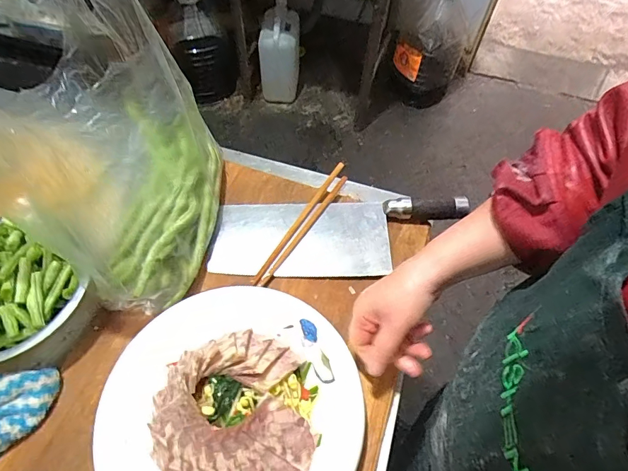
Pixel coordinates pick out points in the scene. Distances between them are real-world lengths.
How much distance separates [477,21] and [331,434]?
182.3 cm

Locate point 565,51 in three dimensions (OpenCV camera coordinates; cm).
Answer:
(133.7, -98.0, 214.9)

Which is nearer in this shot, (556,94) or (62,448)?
(62,448)

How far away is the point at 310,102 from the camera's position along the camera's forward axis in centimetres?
182.3

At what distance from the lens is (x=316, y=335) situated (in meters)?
0.412

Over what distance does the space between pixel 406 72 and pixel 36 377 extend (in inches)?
69.89

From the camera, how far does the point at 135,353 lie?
0.401 metres

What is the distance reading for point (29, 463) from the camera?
0.373 metres

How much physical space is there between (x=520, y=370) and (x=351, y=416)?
0.187 m

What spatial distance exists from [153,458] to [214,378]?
0.094 m

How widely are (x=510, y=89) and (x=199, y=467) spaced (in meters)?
2.143

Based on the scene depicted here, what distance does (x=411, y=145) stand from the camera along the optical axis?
5.667ft

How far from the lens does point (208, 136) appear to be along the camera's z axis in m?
0.545

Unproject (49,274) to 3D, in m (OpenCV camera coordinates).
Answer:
(-0.268, 0.039, 0.408)

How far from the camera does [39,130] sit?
0.356 metres

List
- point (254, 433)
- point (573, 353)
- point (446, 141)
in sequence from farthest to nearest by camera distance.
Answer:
point (446, 141), point (254, 433), point (573, 353)

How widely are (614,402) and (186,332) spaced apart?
0.365 metres

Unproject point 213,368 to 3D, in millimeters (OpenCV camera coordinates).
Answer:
(-87, 116, 352)

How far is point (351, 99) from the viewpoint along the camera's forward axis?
1792mm

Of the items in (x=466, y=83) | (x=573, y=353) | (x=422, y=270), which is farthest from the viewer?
(x=466, y=83)

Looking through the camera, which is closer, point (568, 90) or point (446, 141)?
point (446, 141)

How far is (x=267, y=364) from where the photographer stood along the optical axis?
366 mm

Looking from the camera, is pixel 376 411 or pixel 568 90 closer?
pixel 376 411
